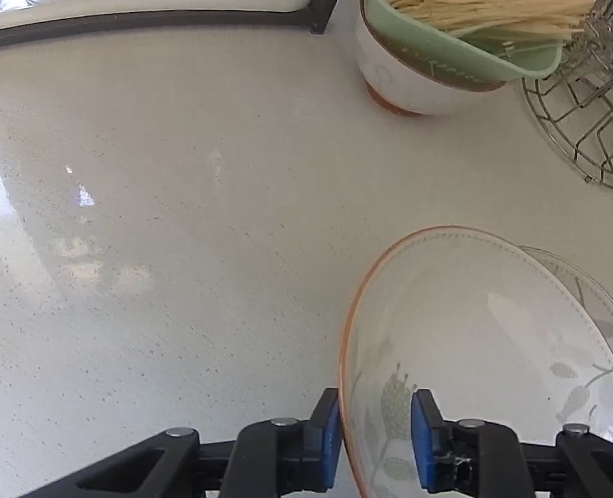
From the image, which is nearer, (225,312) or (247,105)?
(225,312)

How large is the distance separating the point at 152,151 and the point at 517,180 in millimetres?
266

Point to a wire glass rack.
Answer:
[608,120]

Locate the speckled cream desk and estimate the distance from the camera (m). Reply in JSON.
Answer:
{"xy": [124, 246], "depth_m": 0.242}

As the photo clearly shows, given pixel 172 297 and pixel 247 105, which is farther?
pixel 247 105

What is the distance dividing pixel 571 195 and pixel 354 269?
22.2 centimetres

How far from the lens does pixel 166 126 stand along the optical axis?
0.281m

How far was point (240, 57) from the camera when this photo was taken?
0.322 meters

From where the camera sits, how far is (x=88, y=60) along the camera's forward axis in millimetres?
289

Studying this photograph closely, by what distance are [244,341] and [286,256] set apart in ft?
0.176

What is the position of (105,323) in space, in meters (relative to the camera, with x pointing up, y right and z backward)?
(-0.035, -0.102, -0.222)

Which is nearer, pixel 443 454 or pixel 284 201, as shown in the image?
pixel 443 454

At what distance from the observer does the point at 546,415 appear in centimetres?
19.2

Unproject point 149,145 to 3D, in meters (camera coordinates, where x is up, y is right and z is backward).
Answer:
(0.063, -0.095, -0.272)

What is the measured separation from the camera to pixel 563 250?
32.5 cm

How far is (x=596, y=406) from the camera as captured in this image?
183 mm

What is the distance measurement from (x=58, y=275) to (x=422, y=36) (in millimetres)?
233

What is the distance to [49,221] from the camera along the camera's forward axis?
23.6 centimetres

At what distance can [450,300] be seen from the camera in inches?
7.66
